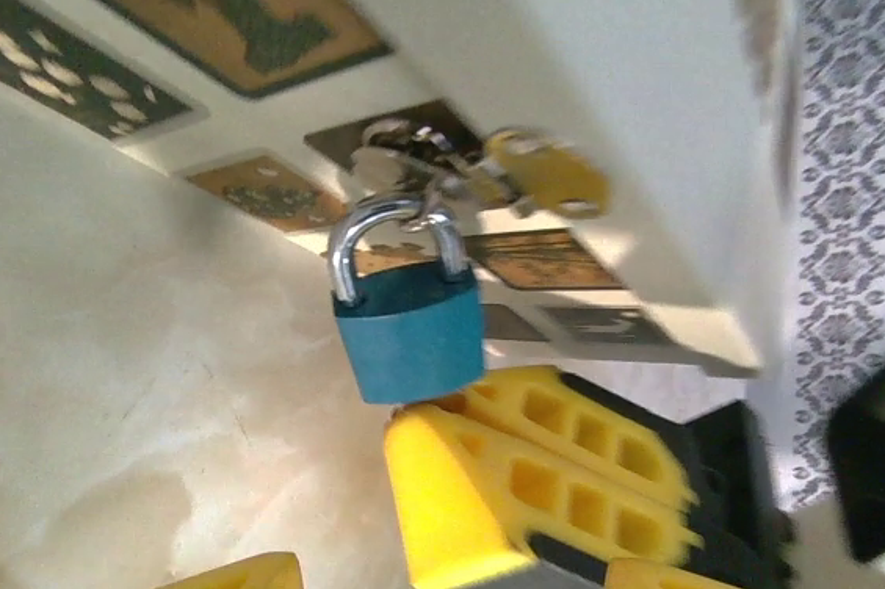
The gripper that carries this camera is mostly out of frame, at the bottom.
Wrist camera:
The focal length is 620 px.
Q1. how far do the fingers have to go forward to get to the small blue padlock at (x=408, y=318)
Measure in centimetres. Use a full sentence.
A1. Along the gripper's pointing direction, the small blue padlock at (x=408, y=318) lies ahead of the fingertips by 2.3 centimetres.

